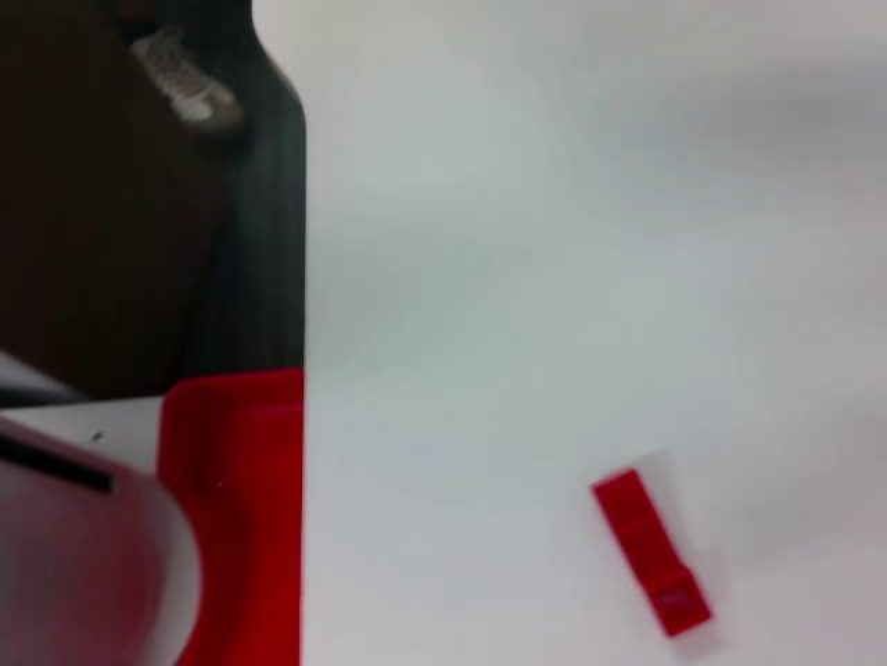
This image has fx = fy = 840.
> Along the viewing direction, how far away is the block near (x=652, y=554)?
10.4 in
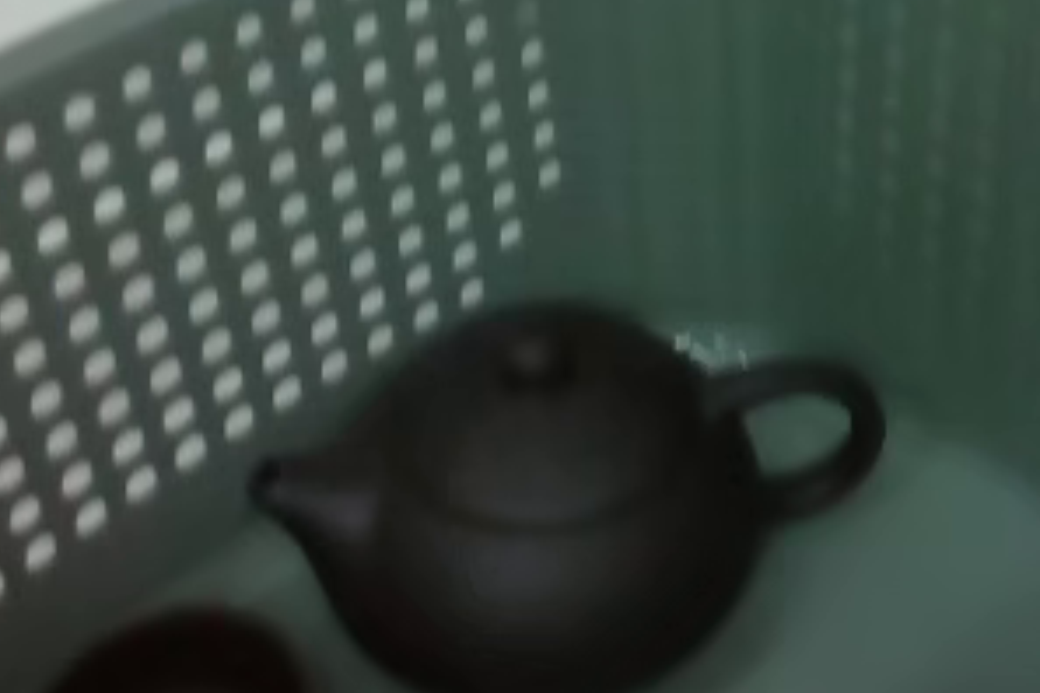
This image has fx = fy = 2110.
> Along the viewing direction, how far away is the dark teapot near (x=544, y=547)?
14.4 in
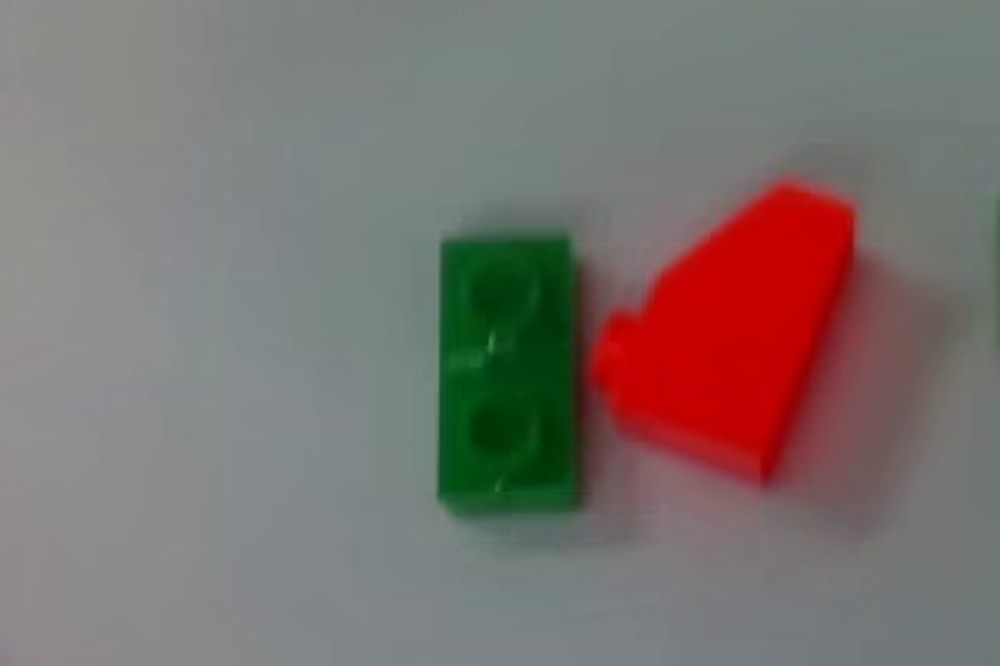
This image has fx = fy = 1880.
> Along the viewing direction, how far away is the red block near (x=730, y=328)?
8.5 in
